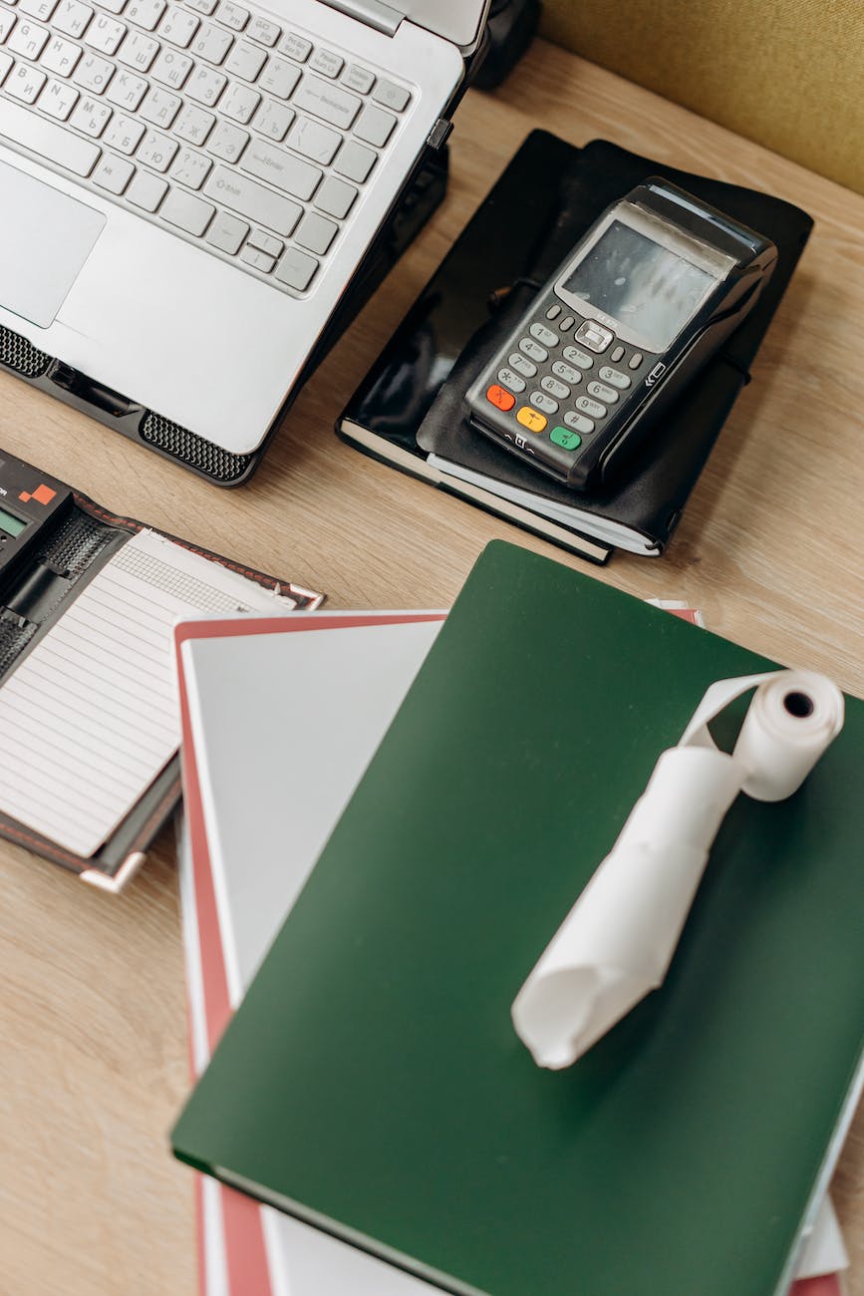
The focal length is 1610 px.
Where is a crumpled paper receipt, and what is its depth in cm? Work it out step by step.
Location: (668, 860)
Opposite edges: (531, 1051), (803, 674)
Size in pixels = sqrt((803 - 531)^2 + (1051 - 674)^2) = 465 px
True size ≈ 18.1 cm
Distance from the camera = focal length * true size / size in pixels = 1610 * 18.1 / 465 = 62.7 cm
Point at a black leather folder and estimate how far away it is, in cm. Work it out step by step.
Location: (492, 306)
Opposite edges: (437, 485), (699, 177)
Size in pixels = sqrt((699 - 437)^2 + (485 - 177)^2) = 404 px
True size ≈ 20.1 cm
Distance from the camera = focal length * true size / size in pixels = 1610 * 20.1 / 404 = 80.1 cm
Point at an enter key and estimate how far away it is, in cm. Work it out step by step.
Location: (281, 169)
Opposite edges: (245, 152), (316, 186)
Size in pixels = sqrt((316 - 245)^2 + (186 - 152)^2) = 79 px
True size ≈ 3.7 cm
Distance from the camera = focal length * true size / size in pixels = 1610 * 3.7 / 79 = 75.4 cm
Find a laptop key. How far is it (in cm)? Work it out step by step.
Location: (253, 201)
Opposite edges: (207, 177), (296, 223)
Size in pixels = sqrt((296 - 207)^2 + (223 - 177)^2) = 100 px
True size ≈ 4.7 cm
Distance from the camera = focal length * true size / size in pixels = 1610 * 4.7 / 100 = 75.7 cm
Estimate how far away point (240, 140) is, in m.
0.763
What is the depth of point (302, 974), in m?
0.643
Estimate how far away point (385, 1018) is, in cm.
64.0
